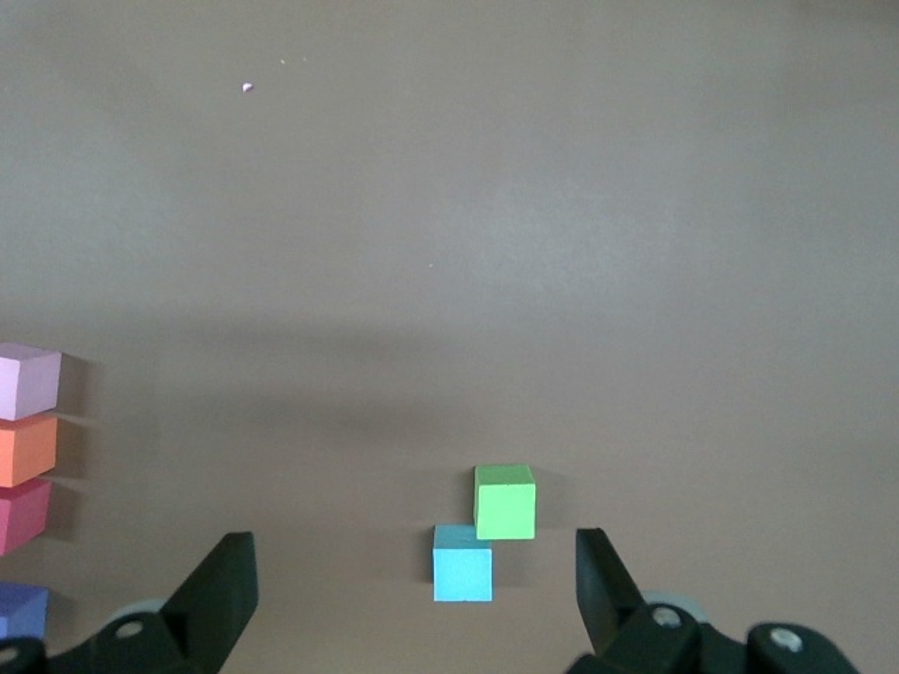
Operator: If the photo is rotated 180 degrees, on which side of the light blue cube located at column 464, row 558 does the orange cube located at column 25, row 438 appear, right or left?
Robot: right
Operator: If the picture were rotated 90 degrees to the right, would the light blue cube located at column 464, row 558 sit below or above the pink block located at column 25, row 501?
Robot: below
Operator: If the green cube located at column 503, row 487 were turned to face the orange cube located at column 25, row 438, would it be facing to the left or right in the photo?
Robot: left
